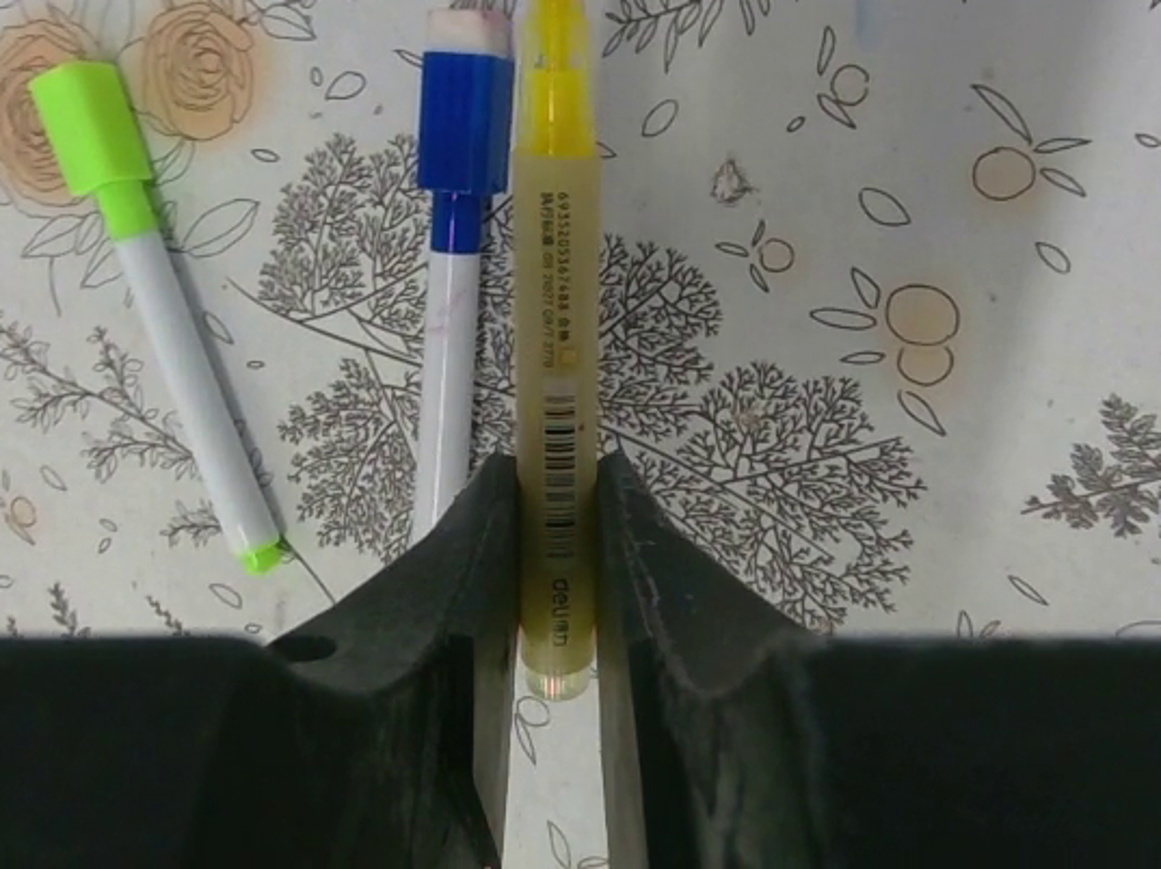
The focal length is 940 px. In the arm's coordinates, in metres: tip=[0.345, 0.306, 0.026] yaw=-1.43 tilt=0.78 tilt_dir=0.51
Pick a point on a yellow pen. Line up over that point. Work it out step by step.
Yellow pen: at (556, 135)
Going straight down, the gripper lands at: (597, 444)
Offset right in the picture ≈ 0.011 m (measured parallel to the ground, though from here the point appears left of the landing spot)
Offset up in the picture ≈ 0.051 m
Picture right, in the arm's axes = (cos(yaw), sin(yaw)) = (cos(-1.43), sin(-1.43)) = (0.140, -0.990)
Picture up, in the arm's axes = (-sin(yaw), cos(yaw)) = (0.990, 0.140)
Move = offset right * picture right + offset up * picture up = 0.011 * (0.140, -0.990) + 0.051 * (0.990, 0.140) = (0.052, -0.004) m
Target = tip + move = (0.345, 0.306) + (0.052, -0.004) = (0.397, 0.302) m
Distance to move = sqrt(0.052^2 + (-0.004)^2) = 0.052 m
Lined up before the move (within 0.02 m)? 0.052 >= 0.02, so no
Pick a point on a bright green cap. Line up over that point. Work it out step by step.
Bright green cap: at (78, 91)
Going straight down, the gripper lands at: (597, 444)
Offset right in the picture ≈ -0.099 m
Offset up in the picture ≈ 0.065 m
Picture right, in the arm's axes = (cos(yaw), sin(yaw)) = (cos(-1.43), sin(-1.43)) = (0.140, -0.990)
Picture up, in the arm's axes = (-sin(yaw), cos(yaw)) = (0.990, 0.140)
Move = offset right * picture right + offset up * picture up = -0.099 * (0.140, -0.990) + 0.065 * (0.990, 0.140) = (0.050, 0.107) m
Target = tip + move = (0.345, 0.306) + (0.050, 0.107) = (0.395, 0.413) m
Distance to move = sqrt(0.050^2 + 0.107^2) = 0.118 m
Lined up before the move (within 0.02 m)? 0.118 >= 0.02, so no
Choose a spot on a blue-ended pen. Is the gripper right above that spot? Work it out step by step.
Blue-ended pen: at (468, 70)
Going straight down, the gripper lands at: (597, 444)
Offset right in the picture ≈ -0.018 m
Offset up in the picture ≈ 0.065 m
Picture right, in the arm's axes = (cos(yaw), sin(yaw)) = (cos(-1.43), sin(-1.43)) = (0.140, -0.990)
Picture up, in the arm's axes = (-sin(yaw), cos(yaw)) = (0.990, 0.140)
Move = offset right * picture right + offset up * picture up = -0.018 * (0.140, -0.990) + 0.065 * (0.990, 0.140) = (0.062, 0.027) m
Target = tip + move = (0.345, 0.306) + (0.062, 0.027) = (0.407, 0.333) m
Distance to move = sqrt(0.062^2 + 0.027^2) = 0.068 m
Lined up (within 0.02 m)? 0.068 >= 0.02, so no
